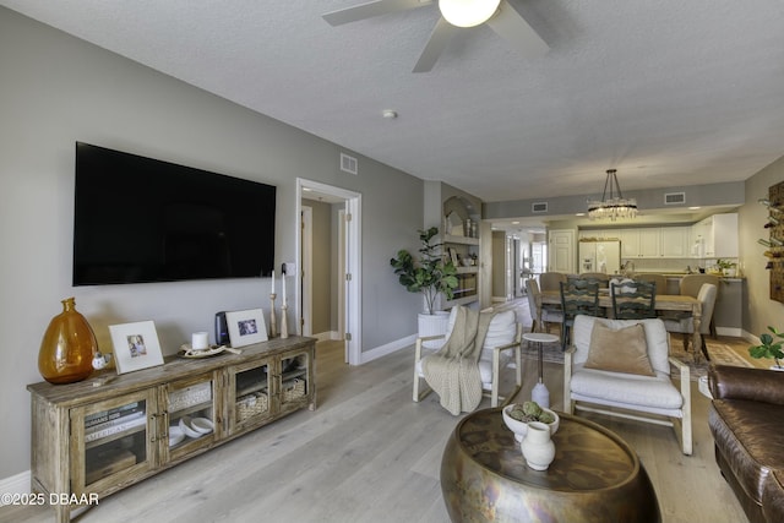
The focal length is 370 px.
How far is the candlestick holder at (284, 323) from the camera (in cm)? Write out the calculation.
Opposite edges: (284, 304), (284, 338)
Real size ≈ 29.2 cm
Size in the image = 338 - 304 = 34 px
Distance = focal length × real size / size in the image = 370 × 29.2 / 34 = 317.8 cm
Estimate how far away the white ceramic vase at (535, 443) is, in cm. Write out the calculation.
Opposite edges: (537, 421), (537, 471)
Real size ≈ 21.0 cm
Size in the image = 471 - 421 = 50 px
Distance = focal length × real size / size in the image = 370 × 21.0 / 50 = 155.4 cm
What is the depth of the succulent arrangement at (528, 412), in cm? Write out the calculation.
Opposite edges: (507, 413), (554, 415)
Real size ≈ 23.1 cm
Size in the image = √((554 - 507)² + (415 - 413)²) = 47 px
Distance = focal length × real size / size in the image = 370 × 23.1 / 47 = 181.9 cm
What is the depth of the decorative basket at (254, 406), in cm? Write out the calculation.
Opposite edges: (235, 412), (268, 398)
Real size ≈ 26.5 cm
Size in the image = √((268 - 235)² + (412 - 398)²) = 36 px
Distance = focal length × real size / size in the image = 370 × 26.5 / 36 = 272.4 cm
